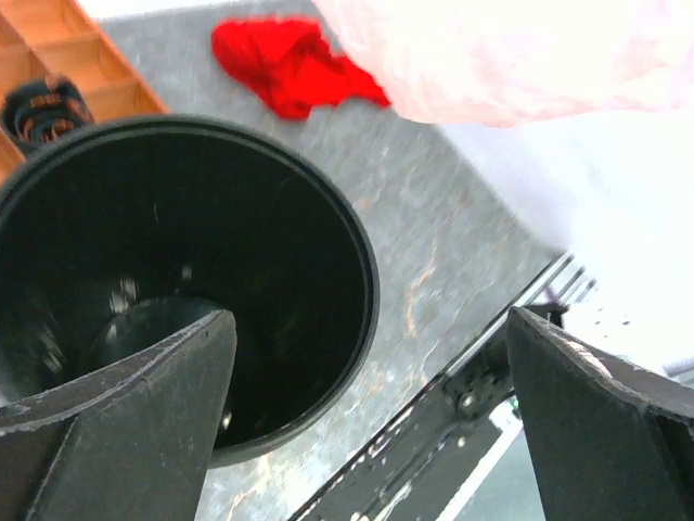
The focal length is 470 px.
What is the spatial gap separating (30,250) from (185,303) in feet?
0.675

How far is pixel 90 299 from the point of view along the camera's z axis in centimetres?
41.2

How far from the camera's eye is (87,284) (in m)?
0.397

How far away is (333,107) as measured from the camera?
0.799 meters

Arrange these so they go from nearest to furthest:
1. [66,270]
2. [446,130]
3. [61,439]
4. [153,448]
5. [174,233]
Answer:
[61,439] < [153,448] < [66,270] < [174,233] < [446,130]

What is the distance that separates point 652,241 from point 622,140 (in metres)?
0.171

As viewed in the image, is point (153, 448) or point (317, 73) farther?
point (317, 73)

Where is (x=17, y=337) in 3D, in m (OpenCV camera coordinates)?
(-0.192, 0.045, 0.284)

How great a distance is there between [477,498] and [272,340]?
0.335m

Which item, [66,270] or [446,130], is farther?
[446,130]

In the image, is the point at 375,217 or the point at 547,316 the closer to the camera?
the point at 547,316

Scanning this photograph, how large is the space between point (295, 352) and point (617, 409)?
369 millimetres

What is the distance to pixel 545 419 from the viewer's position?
11.1 cm

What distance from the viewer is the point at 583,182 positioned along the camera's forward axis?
762 mm

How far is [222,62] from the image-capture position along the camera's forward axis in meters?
0.731

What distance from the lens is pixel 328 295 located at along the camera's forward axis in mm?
386

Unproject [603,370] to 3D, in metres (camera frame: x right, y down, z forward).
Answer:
(0.051, 0.022, 0.089)

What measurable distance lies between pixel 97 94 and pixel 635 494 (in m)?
0.676

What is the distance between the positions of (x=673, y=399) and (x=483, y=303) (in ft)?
2.187

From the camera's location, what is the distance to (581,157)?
2.447ft

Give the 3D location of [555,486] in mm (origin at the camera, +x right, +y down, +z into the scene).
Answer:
(49, 53, 106)

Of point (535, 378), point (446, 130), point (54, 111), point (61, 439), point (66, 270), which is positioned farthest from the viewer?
point (446, 130)

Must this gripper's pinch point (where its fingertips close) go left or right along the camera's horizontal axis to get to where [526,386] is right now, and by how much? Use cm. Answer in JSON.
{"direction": "right", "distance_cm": 4.2}

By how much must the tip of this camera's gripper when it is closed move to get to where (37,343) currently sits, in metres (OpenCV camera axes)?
(-0.206, 0.034, 0.162)

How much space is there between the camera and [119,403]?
83mm

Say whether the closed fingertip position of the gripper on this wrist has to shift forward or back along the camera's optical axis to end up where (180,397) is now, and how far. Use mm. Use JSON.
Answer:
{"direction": "back", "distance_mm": 41}

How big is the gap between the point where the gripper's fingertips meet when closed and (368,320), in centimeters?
17.9
